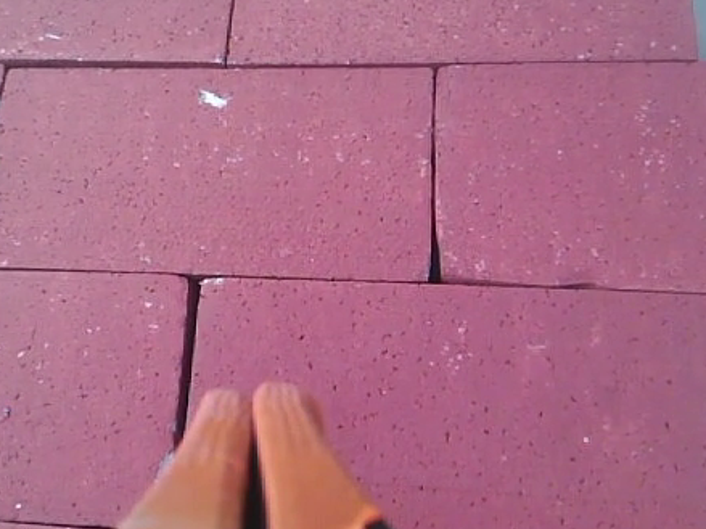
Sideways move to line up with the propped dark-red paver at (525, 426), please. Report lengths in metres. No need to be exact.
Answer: 0.12 m to the right
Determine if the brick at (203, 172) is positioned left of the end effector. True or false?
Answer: true
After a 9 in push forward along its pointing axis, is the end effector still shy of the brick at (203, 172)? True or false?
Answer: true
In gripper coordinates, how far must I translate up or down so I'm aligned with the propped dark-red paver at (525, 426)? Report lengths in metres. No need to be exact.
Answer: 0.13 m down
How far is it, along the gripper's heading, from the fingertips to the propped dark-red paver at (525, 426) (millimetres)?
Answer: about 194 mm
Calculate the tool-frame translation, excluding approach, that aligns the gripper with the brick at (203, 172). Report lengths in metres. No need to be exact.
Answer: 0.03 m to the left and 0.04 m down
